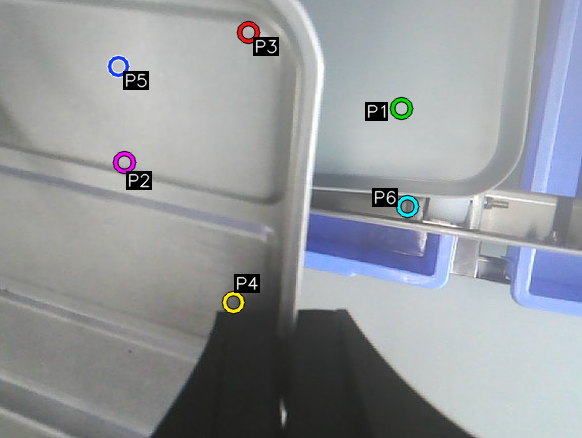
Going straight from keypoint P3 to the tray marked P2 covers 5 cm.
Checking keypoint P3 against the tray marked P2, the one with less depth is keypoint P3.
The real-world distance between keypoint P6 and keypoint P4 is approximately 20 cm.
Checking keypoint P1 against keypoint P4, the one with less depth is keypoint P4.
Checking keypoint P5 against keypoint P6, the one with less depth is keypoint P5.
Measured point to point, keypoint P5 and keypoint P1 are 21 cm apart.
